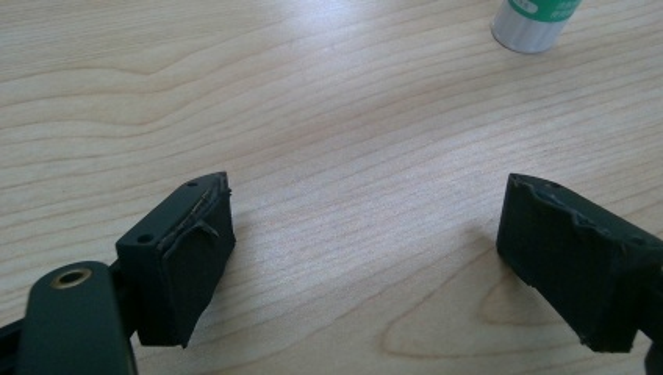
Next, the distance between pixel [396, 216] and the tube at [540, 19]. Approx. 9.3 centimeters.
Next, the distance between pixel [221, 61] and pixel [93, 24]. Approx. 6.3 centimeters.
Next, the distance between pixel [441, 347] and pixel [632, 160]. Approx. 9.2 centimeters.
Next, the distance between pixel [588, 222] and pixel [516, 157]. Approx. 5.6 centimeters.
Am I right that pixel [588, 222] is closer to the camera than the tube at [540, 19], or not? Yes.
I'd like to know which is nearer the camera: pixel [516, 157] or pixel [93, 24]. Pixel [516, 157].
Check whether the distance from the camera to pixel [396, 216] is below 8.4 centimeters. No.
